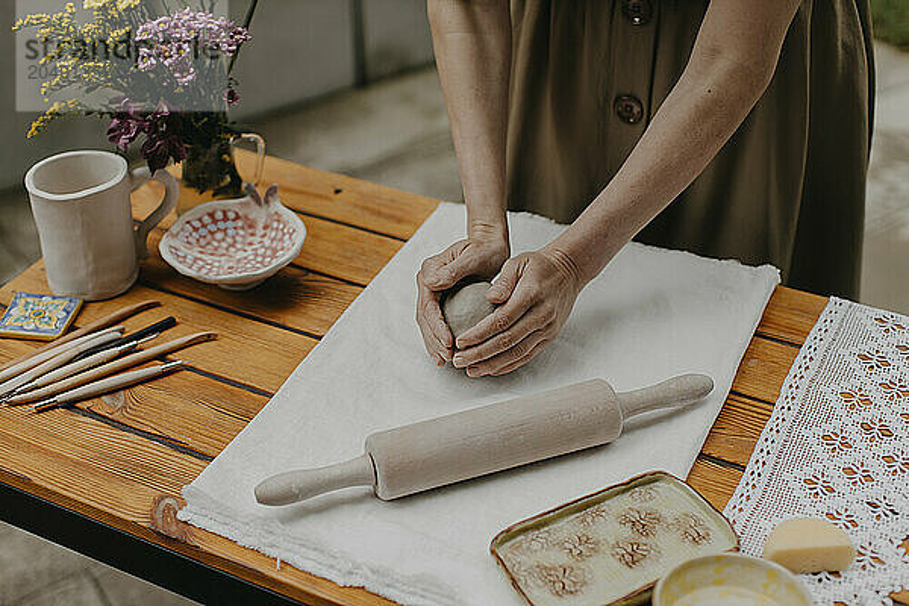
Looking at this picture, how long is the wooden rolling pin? 1.2 ft.
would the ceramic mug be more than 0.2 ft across Yes.
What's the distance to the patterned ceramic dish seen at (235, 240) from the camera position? 4.5 ft.
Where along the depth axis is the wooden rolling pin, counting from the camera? 3.6 ft.
